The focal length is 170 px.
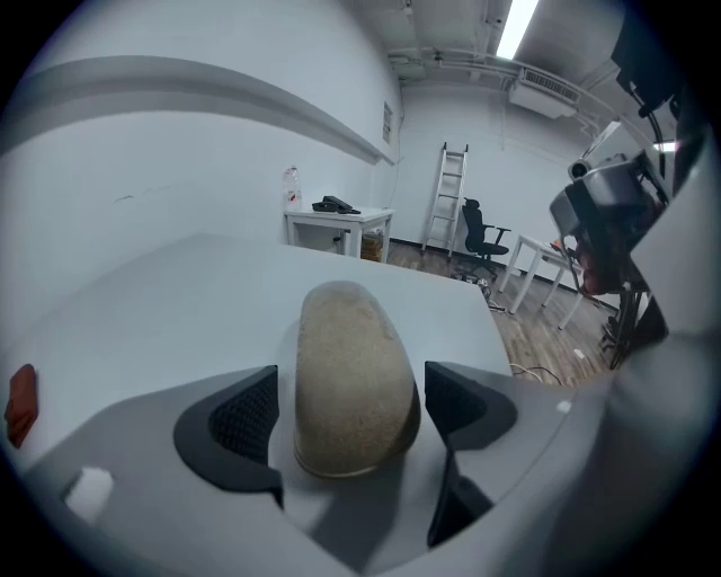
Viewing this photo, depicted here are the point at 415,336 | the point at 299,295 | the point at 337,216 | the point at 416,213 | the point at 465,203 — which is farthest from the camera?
the point at 416,213

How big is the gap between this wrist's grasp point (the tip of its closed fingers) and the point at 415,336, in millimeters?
94

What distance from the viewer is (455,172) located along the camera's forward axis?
6.943ft

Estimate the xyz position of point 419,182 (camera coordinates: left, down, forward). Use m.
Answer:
(-0.956, -1.708, 2.393)

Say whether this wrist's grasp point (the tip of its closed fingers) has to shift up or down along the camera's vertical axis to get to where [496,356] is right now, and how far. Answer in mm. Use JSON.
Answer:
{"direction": "down", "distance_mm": 26}

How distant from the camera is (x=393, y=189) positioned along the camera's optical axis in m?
2.569

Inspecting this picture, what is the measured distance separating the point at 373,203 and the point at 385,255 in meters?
1.080

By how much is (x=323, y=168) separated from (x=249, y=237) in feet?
2.758

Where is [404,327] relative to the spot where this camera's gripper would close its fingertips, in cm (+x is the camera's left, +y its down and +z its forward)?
(-4.6, -0.6, 8.9)

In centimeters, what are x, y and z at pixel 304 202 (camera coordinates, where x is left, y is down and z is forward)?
(41.0, -63.6, 114.9)

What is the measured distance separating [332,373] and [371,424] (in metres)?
0.030

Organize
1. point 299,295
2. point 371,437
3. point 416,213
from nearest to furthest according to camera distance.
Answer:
1. point 371,437
2. point 299,295
3. point 416,213

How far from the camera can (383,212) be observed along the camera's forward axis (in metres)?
1.175

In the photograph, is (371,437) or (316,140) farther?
(316,140)

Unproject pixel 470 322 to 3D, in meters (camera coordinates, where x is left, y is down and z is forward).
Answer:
(-0.151, 0.048, 0.207)

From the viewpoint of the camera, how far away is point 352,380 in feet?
0.249

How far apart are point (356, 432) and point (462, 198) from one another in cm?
306.7

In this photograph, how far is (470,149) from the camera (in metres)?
1.886

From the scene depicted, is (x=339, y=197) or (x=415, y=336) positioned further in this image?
(x=339, y=197)

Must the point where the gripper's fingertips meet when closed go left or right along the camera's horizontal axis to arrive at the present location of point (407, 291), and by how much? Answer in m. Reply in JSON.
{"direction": "right", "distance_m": 0.067}

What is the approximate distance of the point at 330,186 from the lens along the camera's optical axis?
135.5cm

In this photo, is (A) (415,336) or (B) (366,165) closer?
(A) (415,336)

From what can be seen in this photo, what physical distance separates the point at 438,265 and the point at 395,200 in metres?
1.335

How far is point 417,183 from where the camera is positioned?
241.1 cm

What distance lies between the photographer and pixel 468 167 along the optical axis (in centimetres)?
202.0

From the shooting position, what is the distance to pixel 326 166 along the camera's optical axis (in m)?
1.209

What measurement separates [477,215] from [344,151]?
203.8 centimetres
